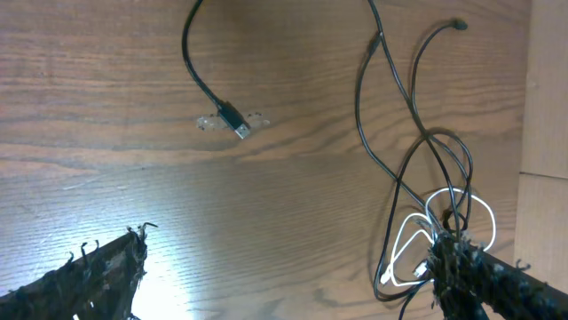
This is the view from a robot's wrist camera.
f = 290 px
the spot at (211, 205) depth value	325 millimetres.
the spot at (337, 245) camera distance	390 millimetres.
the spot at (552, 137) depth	466 millimetres.
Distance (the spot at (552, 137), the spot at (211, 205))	548 millimetres.
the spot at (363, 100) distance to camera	381 millimetres.
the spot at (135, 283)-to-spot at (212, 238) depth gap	240 millimetres.
